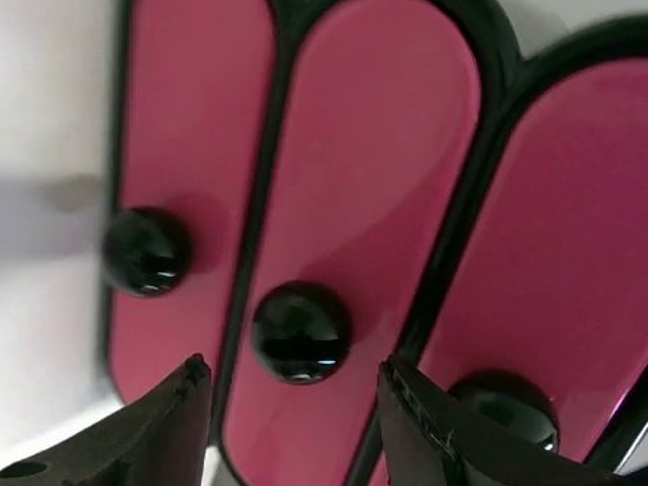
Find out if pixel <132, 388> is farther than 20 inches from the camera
No
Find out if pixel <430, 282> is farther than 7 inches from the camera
No
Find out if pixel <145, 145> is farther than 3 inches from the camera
Yes
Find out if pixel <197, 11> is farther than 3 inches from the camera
Yes
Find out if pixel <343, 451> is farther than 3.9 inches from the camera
Yes
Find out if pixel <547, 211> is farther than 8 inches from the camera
No
